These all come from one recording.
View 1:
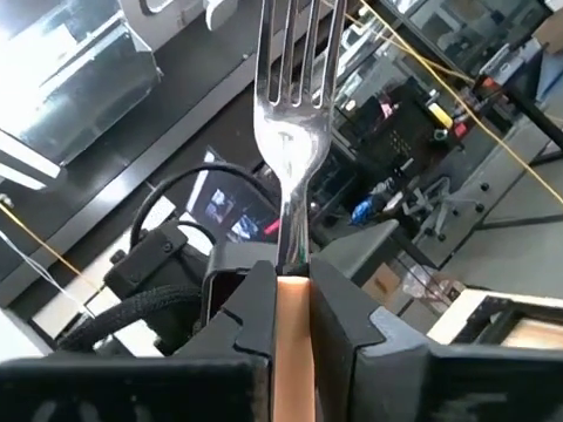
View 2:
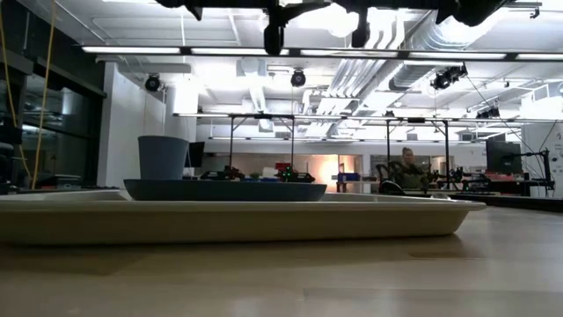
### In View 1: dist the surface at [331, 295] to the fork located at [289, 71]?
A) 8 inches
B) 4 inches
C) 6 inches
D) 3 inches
D)

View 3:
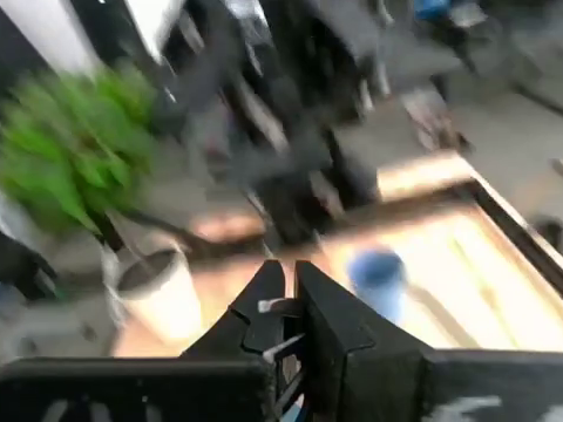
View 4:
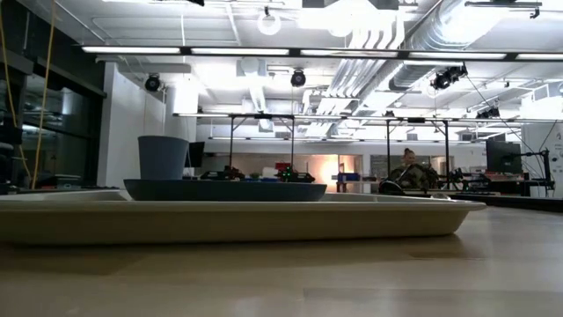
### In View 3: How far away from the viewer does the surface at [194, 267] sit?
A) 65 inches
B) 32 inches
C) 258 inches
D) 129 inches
B)

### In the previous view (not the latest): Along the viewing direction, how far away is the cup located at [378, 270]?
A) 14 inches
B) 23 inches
B)

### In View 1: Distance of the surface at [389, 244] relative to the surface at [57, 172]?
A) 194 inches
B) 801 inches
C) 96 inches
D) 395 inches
C)

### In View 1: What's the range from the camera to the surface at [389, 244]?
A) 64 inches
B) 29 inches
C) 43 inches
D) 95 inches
C)

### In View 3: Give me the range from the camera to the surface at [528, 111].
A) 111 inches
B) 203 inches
A)

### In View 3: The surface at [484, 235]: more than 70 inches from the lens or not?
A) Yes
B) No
B)

